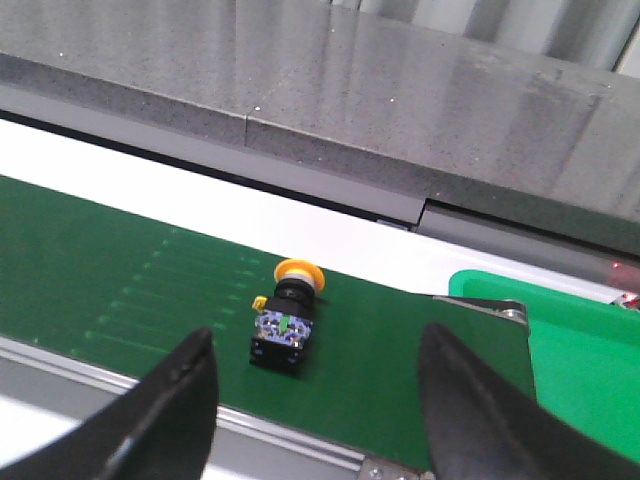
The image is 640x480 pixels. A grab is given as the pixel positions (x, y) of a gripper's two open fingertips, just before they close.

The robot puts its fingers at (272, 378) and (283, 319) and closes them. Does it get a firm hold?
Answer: No

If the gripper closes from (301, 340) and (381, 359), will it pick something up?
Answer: No

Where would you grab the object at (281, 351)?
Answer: [[252, 304], [326, 323]]

